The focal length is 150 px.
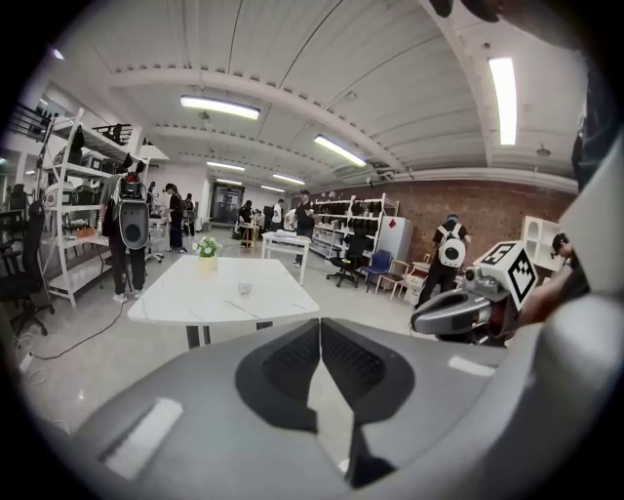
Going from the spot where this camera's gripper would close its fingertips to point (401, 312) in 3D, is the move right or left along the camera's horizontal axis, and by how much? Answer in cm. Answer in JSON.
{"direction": "right", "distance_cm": 138.7}

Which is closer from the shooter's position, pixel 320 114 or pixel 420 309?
pixel 420 309

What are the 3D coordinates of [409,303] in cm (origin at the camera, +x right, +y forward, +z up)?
(178.3, 231.9, -103.7)

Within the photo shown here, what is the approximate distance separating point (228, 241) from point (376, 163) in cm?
517.9

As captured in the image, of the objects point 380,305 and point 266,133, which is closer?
point 380,305

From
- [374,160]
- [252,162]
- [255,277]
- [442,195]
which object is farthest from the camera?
[252,162]

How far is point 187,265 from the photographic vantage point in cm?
68.6

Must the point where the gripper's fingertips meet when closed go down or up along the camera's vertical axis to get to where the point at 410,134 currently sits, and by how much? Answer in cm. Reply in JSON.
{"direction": "up", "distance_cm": 194.0}

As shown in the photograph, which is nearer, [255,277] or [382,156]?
[255,277]

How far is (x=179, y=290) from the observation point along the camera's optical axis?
1.490 feet

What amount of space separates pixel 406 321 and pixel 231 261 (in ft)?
7.433

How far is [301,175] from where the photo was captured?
5250mm

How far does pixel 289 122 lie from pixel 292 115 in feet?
0.771

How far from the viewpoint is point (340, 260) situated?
118.03 inches

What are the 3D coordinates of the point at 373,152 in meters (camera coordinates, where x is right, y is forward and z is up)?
(1.195, 2.478, 1.869)

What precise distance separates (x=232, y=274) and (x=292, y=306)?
40.1 centimetres

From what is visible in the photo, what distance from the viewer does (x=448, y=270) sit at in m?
1.661

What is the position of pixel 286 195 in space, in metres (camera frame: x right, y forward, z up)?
(-1.168, 6.004, 2.203)

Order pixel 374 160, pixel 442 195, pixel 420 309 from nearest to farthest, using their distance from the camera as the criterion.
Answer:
pixel 420 309 < pixel 442 195 < pixel 374 160

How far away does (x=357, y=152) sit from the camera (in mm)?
2949

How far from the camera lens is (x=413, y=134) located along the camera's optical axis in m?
1.776

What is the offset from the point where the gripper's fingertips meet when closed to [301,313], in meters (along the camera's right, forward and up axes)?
(-0.052, 0.409, -0.197)

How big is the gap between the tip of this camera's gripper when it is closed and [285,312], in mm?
453

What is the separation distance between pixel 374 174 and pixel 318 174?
2183mm

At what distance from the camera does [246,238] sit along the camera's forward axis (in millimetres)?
4235

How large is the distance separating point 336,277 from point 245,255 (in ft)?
7.895

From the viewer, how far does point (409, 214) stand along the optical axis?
3.006 meters
